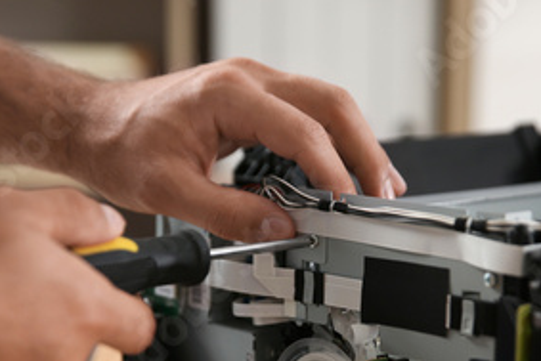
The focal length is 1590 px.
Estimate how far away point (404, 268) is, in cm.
90.5
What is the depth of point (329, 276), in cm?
94.9
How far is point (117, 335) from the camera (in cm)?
84.8
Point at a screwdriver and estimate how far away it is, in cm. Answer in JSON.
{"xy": [171, 258], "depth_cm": 92.3}
